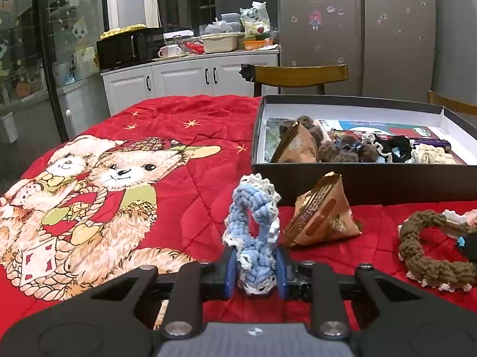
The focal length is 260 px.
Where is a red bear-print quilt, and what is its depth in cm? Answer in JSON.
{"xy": [140, 189], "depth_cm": 25.9}
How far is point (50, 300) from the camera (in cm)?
13.7
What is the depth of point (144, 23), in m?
1.809
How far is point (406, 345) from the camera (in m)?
0.048
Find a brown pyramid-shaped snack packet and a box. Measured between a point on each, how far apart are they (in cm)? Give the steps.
Brown pyramid-shaped snack packet: at (322, 217), depth: about 17.5 cm
Box: at (380, 180), depth: about 20.5 cm
Gap across the image: about 6.6 cm
Depth gap = 20.5 - 17.5 = 3.0 cm
Total distance = sqrt(gap across the image^2 + depth gap^2) = sqrt(6.6^2 + 3.0^2) = 7.2 cm
